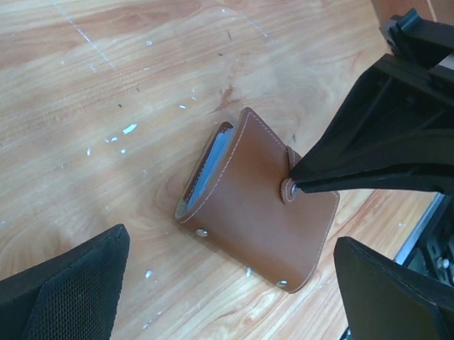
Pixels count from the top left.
remaining gripper advance to the wallet at 246,210: 51 millimeters
the wallet at 246,210 L-R distance from jaws: right by 7 millimeters
